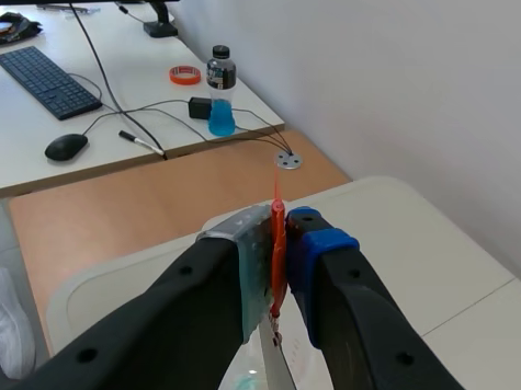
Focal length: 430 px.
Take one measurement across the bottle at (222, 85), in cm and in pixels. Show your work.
True size ≈ 23.8 cm
Edges: (222, 45), (222, 136)
Apparent size = 136 - 45 = 91 px
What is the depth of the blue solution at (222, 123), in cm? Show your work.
True size ≈ 9.5 cm
Edges: (222, 100), (222, 136)
Apparent size = 136 - 100 = 36 px
Distance = focal length × true size / apparent size = 430 × 9.5 / 36 = 113.5 cm
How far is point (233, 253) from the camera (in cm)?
10.0
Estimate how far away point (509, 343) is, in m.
0.52
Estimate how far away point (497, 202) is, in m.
0.76
